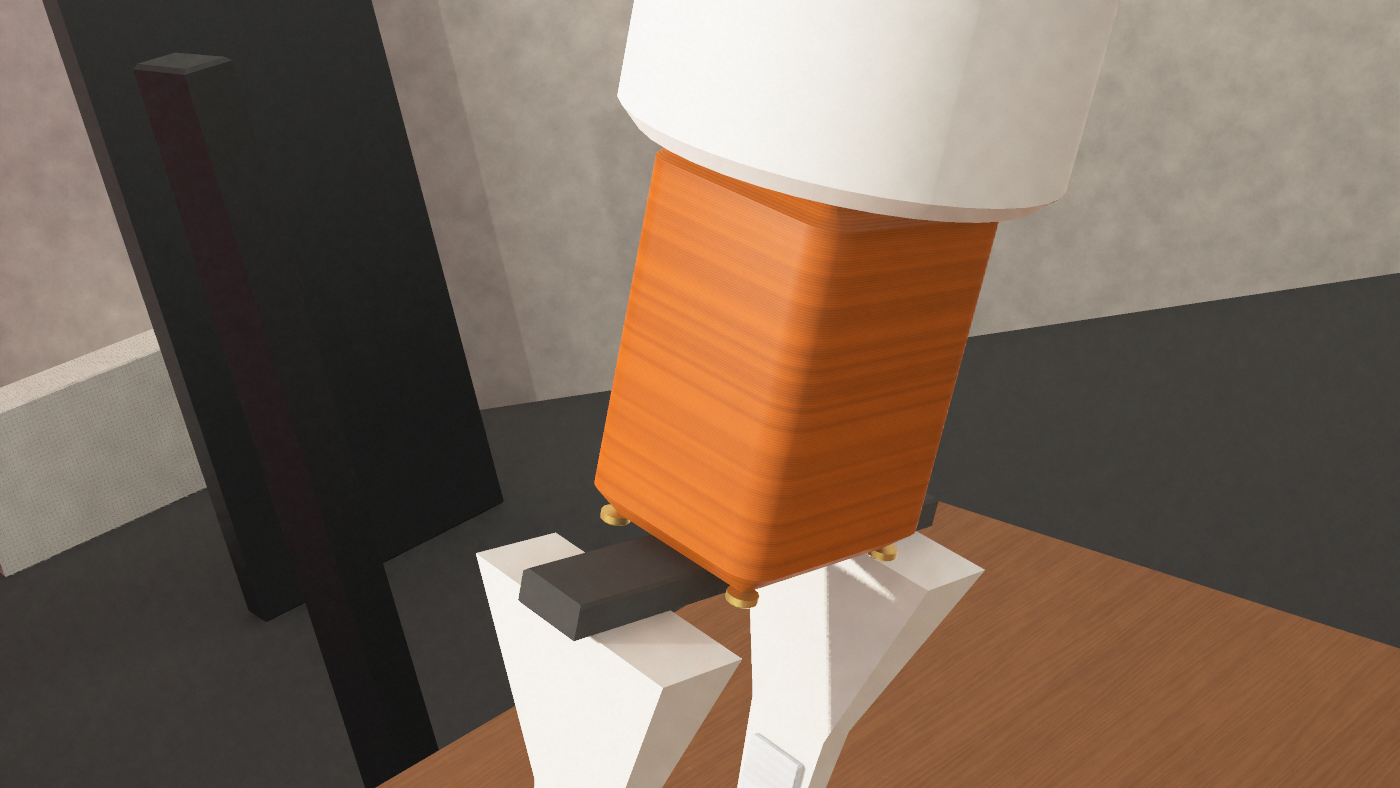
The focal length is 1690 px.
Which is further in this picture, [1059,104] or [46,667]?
[46,667]

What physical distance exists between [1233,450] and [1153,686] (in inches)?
81.09

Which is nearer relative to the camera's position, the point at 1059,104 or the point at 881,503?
the point at 1059,104

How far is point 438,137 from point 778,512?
3.184 m

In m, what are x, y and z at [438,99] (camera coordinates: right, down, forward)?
(-0.511, -0.576, 3.309)

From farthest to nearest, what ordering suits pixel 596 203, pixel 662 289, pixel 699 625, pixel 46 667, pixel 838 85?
pixel 596 203
pixel 46 667
pixel 699 625
pixel 662 289
pixel 838 85

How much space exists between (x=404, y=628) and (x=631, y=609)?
2567 mm

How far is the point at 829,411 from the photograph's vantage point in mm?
242

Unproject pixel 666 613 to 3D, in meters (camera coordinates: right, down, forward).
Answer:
(-0.005, 0.033, 0.255)

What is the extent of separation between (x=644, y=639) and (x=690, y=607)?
724 mm

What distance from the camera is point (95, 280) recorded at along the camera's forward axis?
11.542 feet

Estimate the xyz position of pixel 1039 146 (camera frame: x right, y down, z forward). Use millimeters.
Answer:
(45, -33, 226)

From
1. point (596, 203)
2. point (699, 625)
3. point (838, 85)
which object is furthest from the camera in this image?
point (596, 203)

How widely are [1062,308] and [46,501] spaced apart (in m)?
2.021

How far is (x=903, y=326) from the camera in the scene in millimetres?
247

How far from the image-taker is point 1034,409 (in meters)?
3.051

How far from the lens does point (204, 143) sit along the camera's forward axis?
4.779 feet

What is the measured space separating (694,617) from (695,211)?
728 millimetres

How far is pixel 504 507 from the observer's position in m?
3.100

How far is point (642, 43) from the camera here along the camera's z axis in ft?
0.765

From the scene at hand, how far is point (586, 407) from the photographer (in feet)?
11.380

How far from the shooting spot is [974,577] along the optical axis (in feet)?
0.952

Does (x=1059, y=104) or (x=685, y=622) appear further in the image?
(x=685, y=622)
